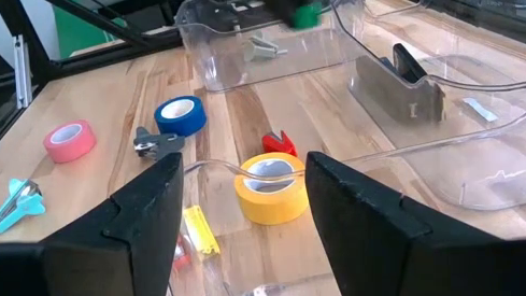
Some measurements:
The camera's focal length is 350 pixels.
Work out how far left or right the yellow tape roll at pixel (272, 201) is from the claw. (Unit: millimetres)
Looks like 32 millimetres to the right.
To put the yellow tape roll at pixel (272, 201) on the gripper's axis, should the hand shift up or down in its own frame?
In the gripper's own frame, the vertical direction toward the yellow tape roll at pixel (272, 201) is down.
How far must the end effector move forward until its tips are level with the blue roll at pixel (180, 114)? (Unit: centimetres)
31.2 centimetres ahead.
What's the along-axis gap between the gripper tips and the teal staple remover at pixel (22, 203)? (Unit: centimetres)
20.2 centimetres.
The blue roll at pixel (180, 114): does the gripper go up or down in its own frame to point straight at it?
In the gripper's own frame, pointing straight at the blue roll at pixel (180, 114) requires the gripper to move down.
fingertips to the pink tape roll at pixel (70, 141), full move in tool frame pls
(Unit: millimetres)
In the tool frame, the offset from the fingertips to the pink tape roll at pixel (70, 141) is 192 millimetres to the left, 135 millimetres down and 291 millimetres forward.
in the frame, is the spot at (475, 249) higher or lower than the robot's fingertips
The spot at (475, 249) is lower in the frame.
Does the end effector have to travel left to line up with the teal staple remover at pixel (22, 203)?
yep
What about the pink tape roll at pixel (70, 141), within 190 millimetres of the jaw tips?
nope
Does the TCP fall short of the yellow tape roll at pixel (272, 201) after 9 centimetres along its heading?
yep
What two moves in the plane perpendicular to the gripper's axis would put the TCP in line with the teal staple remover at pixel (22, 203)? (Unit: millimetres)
It's 211 millimetres to the left and 163 millimetres down.
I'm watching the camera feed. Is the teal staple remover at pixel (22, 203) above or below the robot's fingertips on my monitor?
In the shot, the teal staple remover at pixel (22, 203) is below the robot's fingertips.
